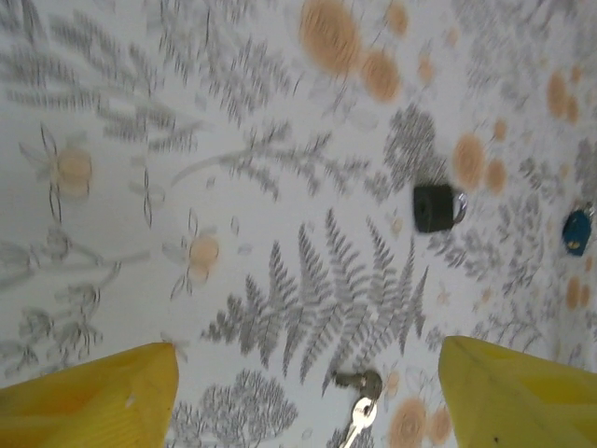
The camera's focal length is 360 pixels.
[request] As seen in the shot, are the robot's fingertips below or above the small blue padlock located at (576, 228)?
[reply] Below.
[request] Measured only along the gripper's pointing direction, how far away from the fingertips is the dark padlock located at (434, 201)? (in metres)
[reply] 0.143 meters.
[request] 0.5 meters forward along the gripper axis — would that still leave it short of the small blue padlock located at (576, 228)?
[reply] No.
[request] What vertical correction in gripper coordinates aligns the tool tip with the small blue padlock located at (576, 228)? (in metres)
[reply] Down by 0.097 meters.
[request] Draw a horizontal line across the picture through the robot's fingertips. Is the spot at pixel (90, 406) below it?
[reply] Yes.
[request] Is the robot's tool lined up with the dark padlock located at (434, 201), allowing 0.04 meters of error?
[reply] No.
